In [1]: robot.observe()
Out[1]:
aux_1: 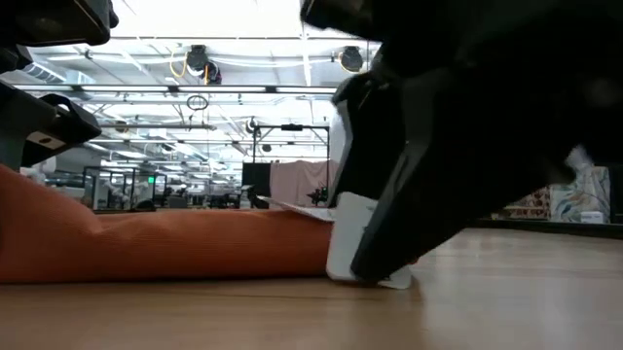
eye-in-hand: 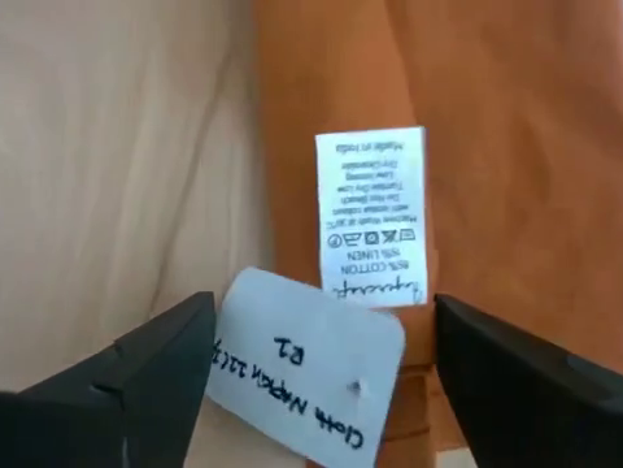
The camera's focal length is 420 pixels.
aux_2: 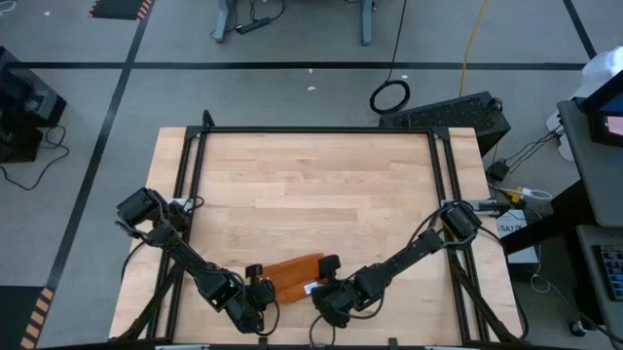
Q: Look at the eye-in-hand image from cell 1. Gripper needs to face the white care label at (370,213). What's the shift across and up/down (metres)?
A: right: 0.010, up: 0.024
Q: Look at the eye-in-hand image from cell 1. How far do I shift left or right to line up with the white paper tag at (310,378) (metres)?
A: left: 0.005
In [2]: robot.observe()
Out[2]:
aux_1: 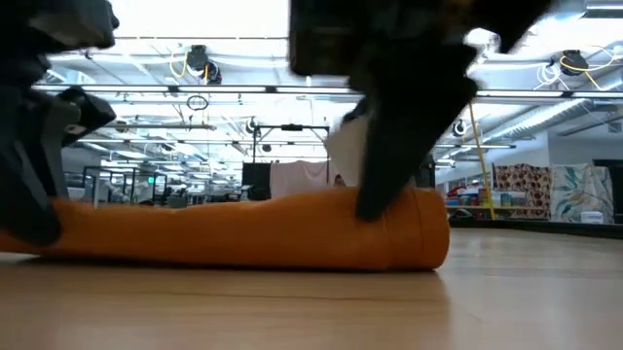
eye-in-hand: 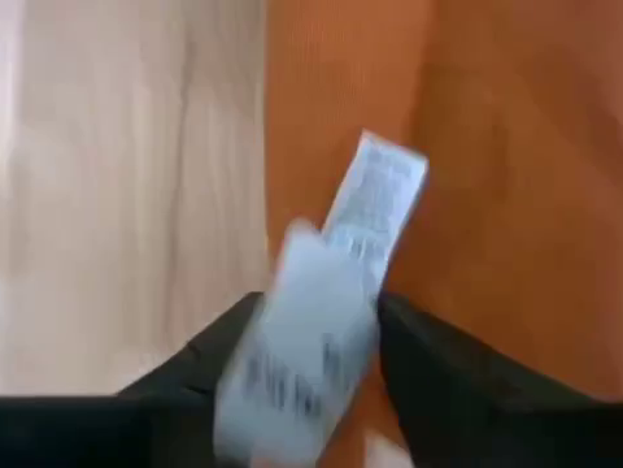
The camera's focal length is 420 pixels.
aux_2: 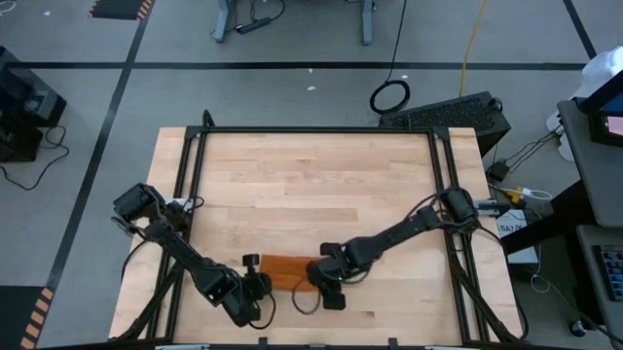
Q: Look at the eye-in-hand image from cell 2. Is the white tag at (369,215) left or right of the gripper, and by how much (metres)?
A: right: 0.009
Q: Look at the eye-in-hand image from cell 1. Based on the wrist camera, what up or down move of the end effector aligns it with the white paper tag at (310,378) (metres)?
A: down: 0.006
